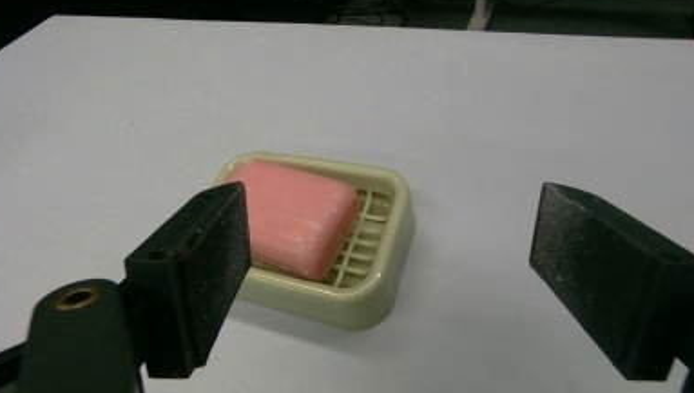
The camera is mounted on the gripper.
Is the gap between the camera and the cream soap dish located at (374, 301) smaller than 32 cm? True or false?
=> True
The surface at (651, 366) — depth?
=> Approx. 6.8 cm
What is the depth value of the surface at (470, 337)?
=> Approx. 19.2 cm
